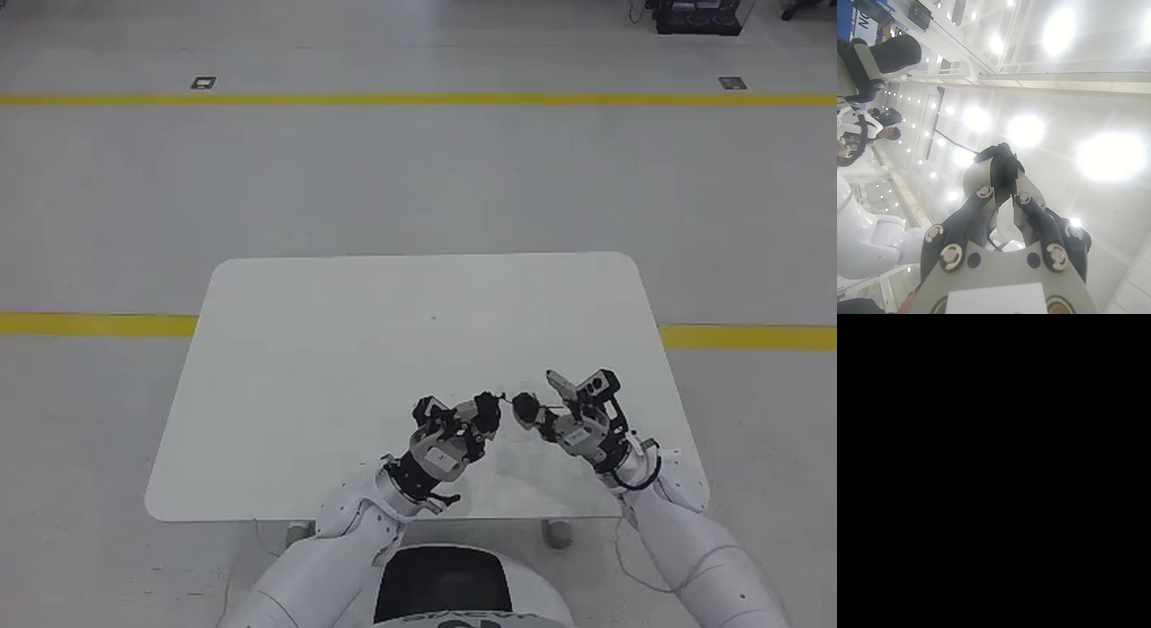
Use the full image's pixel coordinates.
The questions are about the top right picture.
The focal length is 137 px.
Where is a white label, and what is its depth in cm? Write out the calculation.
Location: (994, 304)
Edge pixels: (946, 304), (1045, 304)
Apparent size = 1045 - 946 = 99 px
Physical size ~ 3.4 cm
Distance from the camera = focal length * physical size / apparent size = 137 * 3.4 / 99 = 4.7 cm
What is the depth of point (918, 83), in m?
7.623
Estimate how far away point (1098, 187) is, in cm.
459.3
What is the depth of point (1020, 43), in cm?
470.4
